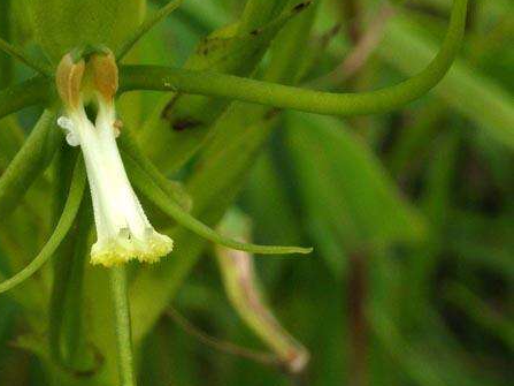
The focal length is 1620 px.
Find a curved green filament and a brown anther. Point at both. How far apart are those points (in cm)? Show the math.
Curved green filament: pixel (313, 96), depth ~ 8.4 cm
Brown anther: pixel (70, 81), depth ~ 8.4 cm
Gap across the image ~ 1.3 cm
Depth gap = 8.4 - 8.4 = 0.0 cm
Distance = sqrt(gap across the image**2 + depth gap**2) = sqrt(1.3**2 + 0.0**2) = 1.3 cm
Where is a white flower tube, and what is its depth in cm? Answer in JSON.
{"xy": [105, 165], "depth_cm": 8.4}
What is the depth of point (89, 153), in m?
0.084
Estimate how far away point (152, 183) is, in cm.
8.6
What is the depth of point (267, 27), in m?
0.088
